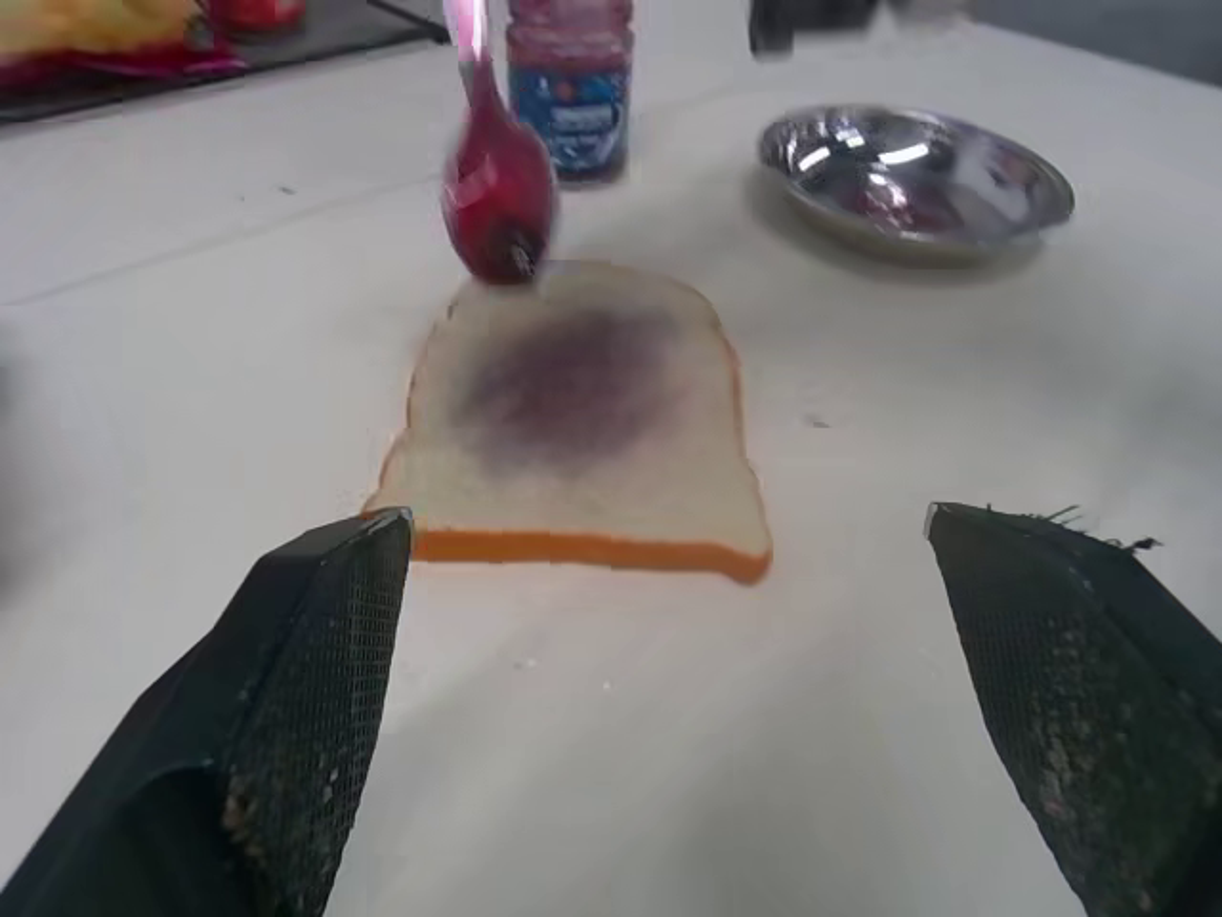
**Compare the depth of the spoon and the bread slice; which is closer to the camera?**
spoon

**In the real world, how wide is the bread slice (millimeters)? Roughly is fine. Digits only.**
99

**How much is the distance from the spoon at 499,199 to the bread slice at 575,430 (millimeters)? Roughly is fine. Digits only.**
77

